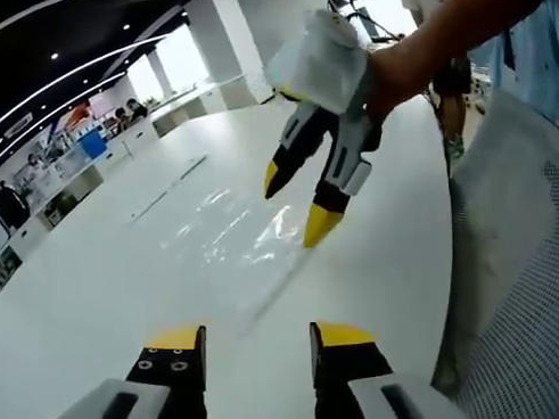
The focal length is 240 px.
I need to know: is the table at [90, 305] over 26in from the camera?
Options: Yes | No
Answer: No
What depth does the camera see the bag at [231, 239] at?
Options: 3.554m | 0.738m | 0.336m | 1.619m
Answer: 0.336m
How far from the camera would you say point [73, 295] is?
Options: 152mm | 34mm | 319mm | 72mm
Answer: 319mm
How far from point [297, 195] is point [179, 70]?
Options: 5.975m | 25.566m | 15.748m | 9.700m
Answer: 5.975m
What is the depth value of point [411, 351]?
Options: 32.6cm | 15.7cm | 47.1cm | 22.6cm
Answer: 15.7cm
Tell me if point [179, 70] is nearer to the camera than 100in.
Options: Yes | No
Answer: No
